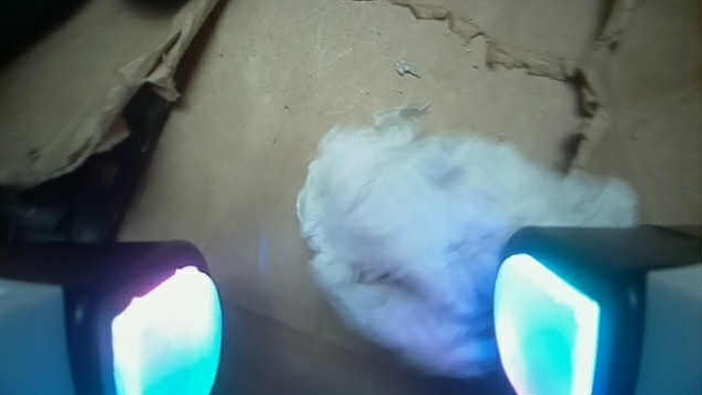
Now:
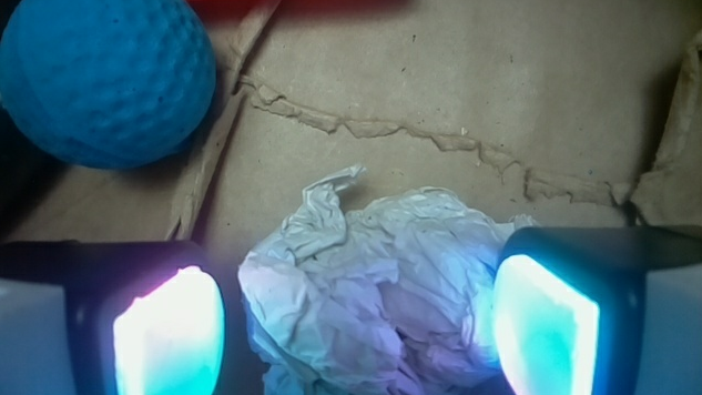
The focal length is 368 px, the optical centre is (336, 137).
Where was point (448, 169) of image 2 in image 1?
[420, 33]
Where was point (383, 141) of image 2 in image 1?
[366, 4]
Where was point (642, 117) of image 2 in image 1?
[597, 13]
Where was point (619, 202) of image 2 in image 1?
[569, 75]
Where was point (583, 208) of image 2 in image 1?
[537, 79]
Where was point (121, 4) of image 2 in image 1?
out of view
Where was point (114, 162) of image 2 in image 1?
out of view
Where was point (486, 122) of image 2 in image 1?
out of view
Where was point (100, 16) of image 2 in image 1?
out of view
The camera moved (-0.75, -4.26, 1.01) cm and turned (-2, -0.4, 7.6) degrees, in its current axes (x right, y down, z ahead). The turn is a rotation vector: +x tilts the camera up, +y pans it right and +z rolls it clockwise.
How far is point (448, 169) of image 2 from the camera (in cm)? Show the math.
In image 1: (420, 33)
Lens distortion: small
With the camera's turn undone = (420, 33) rotated by (2, 0.4, -7.6) degrees = (408, 8)
Shift in y = 8 - 169 = -161 px
Pixels from centre = 8 - 137 = -129 px
Depth = (focal length * move down - pixels from centre * move ahead) / shift = (368 * (-4.26) - (-129) * 1.01) / (-161) = (-1567.68 - (-130.29)) / (-161) = -1437.39 / (-161) = 8.9 cm
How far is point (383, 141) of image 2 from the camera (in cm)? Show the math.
In image 1: (366, 4)
Lens distortion: small
With the camera's turn undone = (366, 4) rotated by (2, 0.4, -7.6) degrees = (350, -14)
Shift in y = -14 - 141 = -155 px
Pixels from centre = -14 - 137 = -151 px
Depth = (focal length * move down - pixels from centre * move ahead) / shift = (368 * (-4.26) - (-151) * 1.01) / (-155) = (-1567.68 - (-152.51)) / (-155) = -1415.17 / (-155) = 9.1 cm
